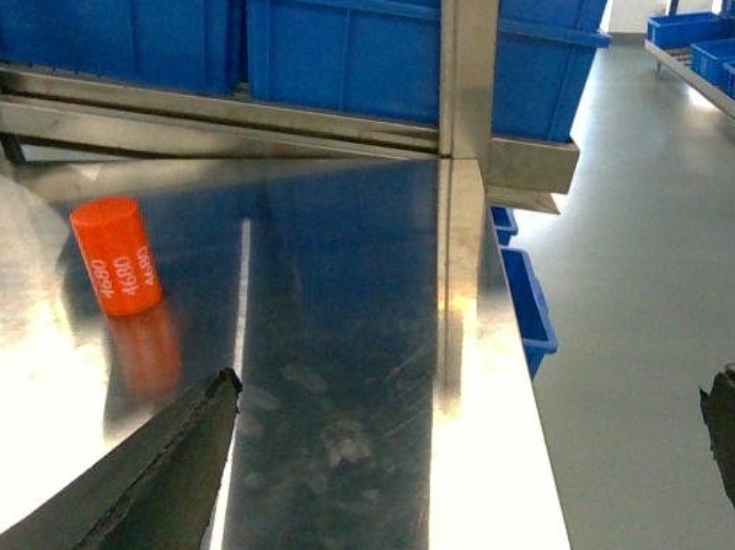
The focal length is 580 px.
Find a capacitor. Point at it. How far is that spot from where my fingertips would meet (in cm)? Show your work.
Where the fingertips would meet: pixel (465, 385), depth ≈ 10.1 cm
Capacitor: pixel (118, 257), depth ≈ 43.3 cm
Forward = object depth - fingertip depth = 43.3 - 10.1 = 33.2 cm
Right of the fingertips ≈ -23.0 cm
Down from the fingertips ≈ -2.1 cm
Straight-line distance = √(forward² + right² + down²) = √(33.2² + (-23.0)² + (-2.1)²) = 40.4 cm
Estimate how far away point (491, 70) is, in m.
0.688
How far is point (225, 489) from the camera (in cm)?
32.2
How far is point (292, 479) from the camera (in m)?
0.329
